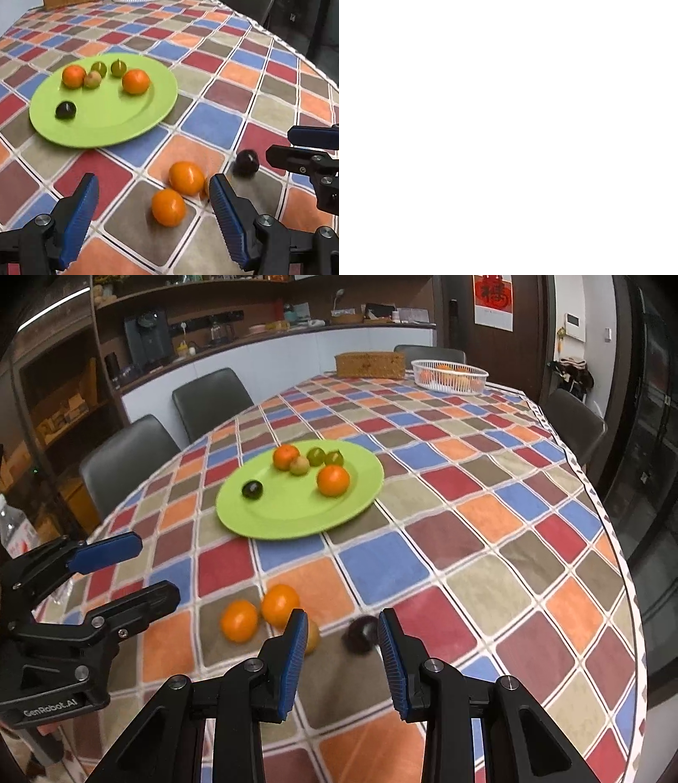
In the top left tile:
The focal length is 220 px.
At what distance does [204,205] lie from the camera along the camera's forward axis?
0.213 metres

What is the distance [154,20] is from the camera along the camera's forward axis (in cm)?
56.9

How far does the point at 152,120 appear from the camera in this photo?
0.866ft

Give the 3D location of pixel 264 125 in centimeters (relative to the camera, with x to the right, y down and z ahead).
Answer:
(13.4, -1.5, 29.3)

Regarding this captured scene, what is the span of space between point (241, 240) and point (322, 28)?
5.238 feet

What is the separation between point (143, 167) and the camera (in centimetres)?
24.1

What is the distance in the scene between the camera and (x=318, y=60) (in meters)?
1.216

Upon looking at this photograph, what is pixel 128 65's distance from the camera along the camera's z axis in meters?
0.362

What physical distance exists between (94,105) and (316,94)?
0.397 meters

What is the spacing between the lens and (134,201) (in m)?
0.213

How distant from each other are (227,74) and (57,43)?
41.8cm

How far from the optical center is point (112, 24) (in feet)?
1.813

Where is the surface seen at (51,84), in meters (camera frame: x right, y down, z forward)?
(-0.194, -0.086, 0.318)

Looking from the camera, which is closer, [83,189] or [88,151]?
[83,189]

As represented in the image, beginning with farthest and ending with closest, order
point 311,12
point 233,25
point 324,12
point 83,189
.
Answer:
point 311,12
point 324,12
point 233,25
point 83,189

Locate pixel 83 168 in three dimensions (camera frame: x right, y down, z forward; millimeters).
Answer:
(-97, 36, 236)

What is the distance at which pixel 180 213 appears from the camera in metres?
0.185

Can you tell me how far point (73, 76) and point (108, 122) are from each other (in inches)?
4.12

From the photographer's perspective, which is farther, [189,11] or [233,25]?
[189,11]

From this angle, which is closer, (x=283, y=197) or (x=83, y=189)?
(x=83, y=189)

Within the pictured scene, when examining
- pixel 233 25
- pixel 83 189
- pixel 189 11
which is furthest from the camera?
pixel 189 11

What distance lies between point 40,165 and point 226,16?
66.6 cm

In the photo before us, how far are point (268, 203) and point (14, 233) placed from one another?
22.4 centimetres
